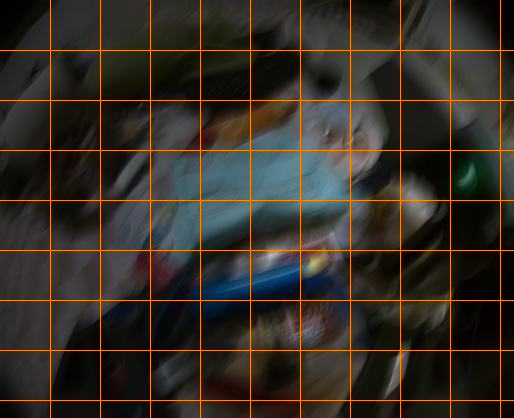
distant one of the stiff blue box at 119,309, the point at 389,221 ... The point at 389,221
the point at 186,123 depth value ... 21.3 cm
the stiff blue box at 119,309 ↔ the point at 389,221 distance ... 27.9 cm
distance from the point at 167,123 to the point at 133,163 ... 8.2 cm
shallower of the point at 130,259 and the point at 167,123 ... The point at 130,259
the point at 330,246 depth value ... 15.3 cm
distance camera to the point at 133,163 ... 16.8 cm
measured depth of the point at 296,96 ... 24.9 cm
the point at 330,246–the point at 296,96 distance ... 22.9 cm
